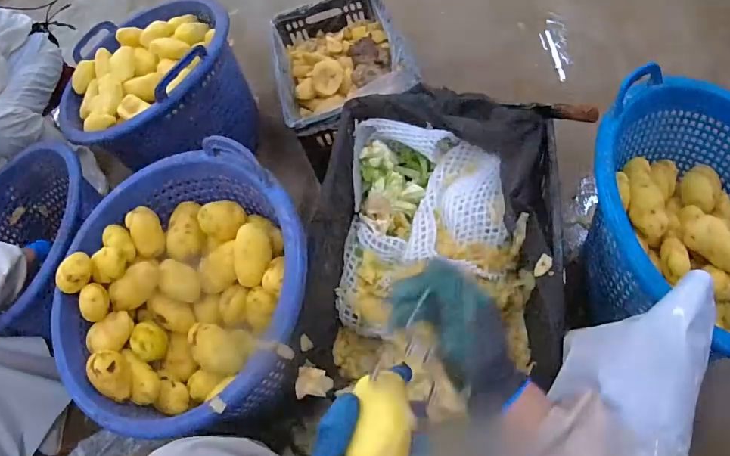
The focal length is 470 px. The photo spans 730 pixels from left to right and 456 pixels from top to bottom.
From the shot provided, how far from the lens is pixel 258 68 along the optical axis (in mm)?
1286

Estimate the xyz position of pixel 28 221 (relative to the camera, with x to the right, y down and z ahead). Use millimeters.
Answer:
(-860, -50, 979)

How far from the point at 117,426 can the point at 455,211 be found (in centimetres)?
58.4

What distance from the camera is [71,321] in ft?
2.125

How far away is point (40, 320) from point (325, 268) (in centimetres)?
56.2

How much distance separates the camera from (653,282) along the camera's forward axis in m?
0.533

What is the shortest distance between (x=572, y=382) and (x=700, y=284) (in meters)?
0.172

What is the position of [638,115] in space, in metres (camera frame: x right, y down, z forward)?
(0.445, -0.199, 0.653)

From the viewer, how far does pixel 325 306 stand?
707mm

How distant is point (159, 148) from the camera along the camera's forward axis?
0.942m

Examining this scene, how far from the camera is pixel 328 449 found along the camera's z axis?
338mm

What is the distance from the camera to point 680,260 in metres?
0.604

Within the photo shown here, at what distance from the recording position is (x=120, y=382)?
23.54 inches

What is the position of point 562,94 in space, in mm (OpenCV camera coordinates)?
(520, -366, 1121)

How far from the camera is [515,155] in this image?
66.0 centimetres
